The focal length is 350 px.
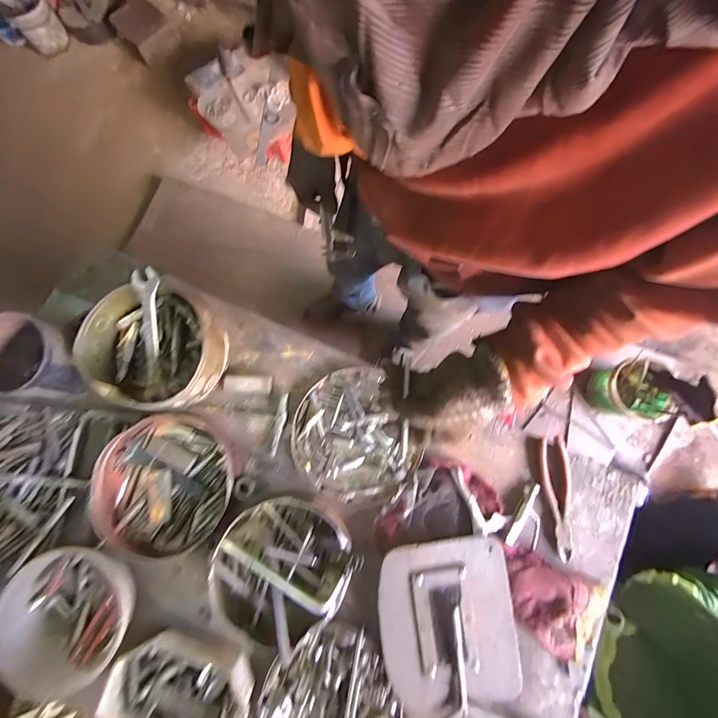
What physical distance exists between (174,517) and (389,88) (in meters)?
0.591

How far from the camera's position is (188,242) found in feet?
4.195

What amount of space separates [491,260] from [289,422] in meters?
0.388

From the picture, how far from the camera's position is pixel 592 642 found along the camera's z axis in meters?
0.480

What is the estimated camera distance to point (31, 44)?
1459mm

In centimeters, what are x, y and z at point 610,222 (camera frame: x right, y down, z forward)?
(14.8, -8.0, 20.4)

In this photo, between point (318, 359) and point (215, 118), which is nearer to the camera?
point (318, 359)

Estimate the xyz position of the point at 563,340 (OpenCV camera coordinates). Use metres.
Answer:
(0.195, -0.017, 0.330)

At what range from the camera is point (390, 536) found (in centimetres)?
50.7

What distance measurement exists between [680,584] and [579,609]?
0.402m

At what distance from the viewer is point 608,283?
311 millimetres

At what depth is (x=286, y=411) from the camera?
55.6cm

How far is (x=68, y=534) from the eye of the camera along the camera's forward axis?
52.2cm

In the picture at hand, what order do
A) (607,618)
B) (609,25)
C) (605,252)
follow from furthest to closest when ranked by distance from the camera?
(607,618), (605,252), (609,25)

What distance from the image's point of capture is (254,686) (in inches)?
18.45

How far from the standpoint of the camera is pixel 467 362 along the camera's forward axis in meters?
0.402

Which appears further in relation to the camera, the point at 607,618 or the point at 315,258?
the point at 315,258

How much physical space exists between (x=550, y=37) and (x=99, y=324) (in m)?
0.616

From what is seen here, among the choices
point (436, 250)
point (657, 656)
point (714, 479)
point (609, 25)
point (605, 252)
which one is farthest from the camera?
point (714, 479)

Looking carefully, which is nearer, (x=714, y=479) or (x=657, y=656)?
(x=657, y=656)

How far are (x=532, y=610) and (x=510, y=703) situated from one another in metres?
0.125

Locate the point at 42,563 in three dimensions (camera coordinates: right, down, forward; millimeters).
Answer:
(-433, 280, 475)

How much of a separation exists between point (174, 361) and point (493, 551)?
1.789ft
